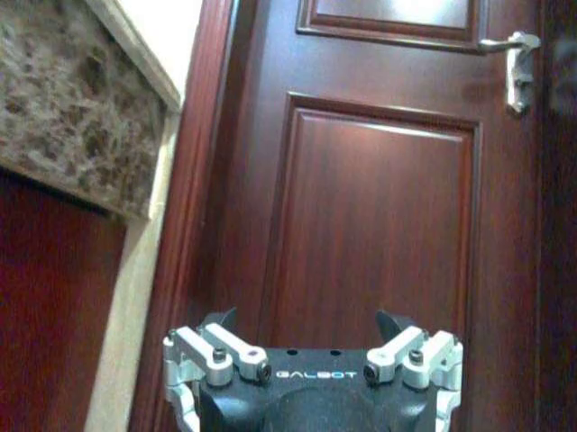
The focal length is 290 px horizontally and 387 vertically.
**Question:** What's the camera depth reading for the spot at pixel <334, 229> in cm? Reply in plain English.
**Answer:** I'd estimate 65.3 centimetres.

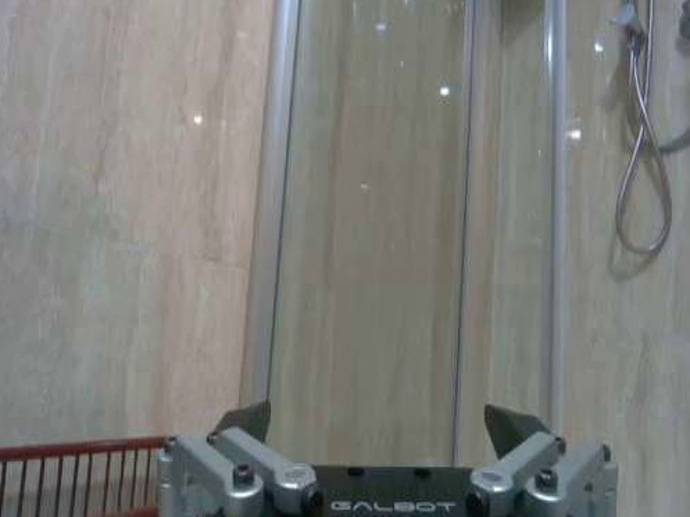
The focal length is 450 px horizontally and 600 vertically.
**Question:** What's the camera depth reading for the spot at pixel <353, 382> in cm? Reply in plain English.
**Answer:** I'd estimate 64.3 centimetres.

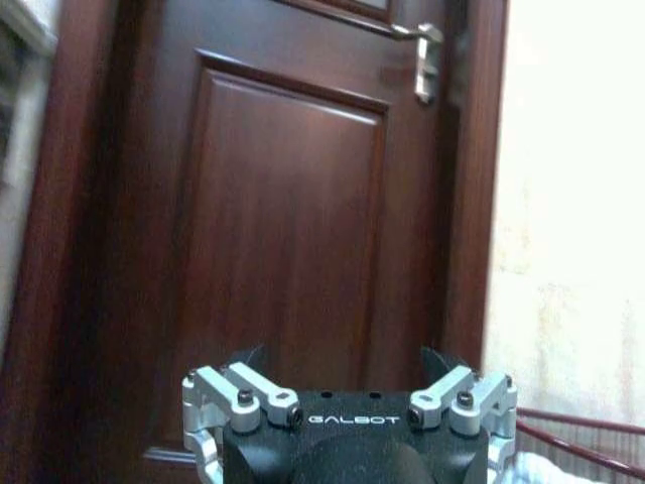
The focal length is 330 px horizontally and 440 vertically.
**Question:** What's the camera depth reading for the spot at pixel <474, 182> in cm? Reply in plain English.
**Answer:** I'd estimate 66.3 centimetres.

